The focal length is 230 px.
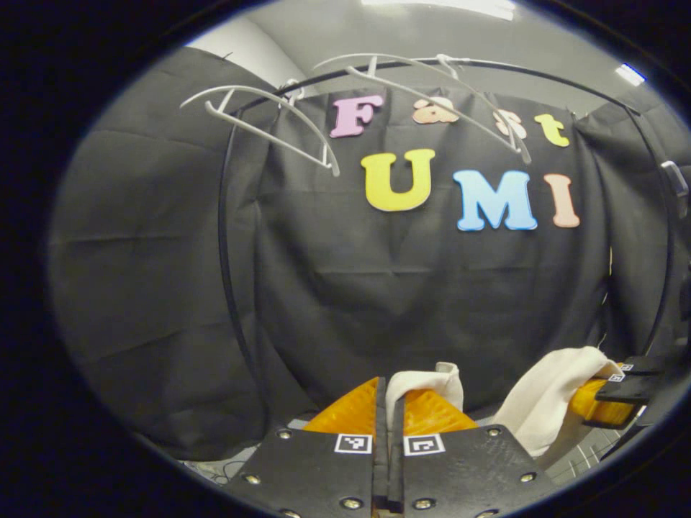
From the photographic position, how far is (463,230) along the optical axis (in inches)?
30.87

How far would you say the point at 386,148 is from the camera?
0.932 m

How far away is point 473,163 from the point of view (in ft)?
2.615

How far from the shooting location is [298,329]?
0.899 m

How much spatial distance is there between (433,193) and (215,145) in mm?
981

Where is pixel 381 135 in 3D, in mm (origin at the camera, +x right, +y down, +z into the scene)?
(146, -676, 952)

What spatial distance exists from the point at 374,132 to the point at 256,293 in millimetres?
1010

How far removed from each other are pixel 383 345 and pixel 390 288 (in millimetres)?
257

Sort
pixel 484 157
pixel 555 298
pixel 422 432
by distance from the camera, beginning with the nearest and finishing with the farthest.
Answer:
pixel 422 432
pixel 555 298
pixel 484 157

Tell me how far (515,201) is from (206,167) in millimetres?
1282

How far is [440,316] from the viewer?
0.763 metres

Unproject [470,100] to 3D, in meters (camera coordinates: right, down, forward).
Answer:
(0.609, -0.995, 0.817)

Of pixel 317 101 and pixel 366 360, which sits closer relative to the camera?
pixel 366 360

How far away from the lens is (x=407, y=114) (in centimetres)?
93.8

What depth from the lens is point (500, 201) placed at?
2.444ft

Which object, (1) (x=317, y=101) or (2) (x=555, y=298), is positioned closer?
(2) (x=555, y=298)

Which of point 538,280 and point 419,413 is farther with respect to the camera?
point 538,280

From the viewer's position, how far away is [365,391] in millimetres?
121

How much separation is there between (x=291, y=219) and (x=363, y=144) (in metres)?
0.518

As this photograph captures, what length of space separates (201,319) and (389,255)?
76.9 centimetres

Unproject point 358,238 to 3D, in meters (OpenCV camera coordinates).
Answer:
(0.047, -0.089, 0.875)

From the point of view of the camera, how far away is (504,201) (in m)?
0.737

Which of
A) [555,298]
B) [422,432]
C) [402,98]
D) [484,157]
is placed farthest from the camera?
[402,98]
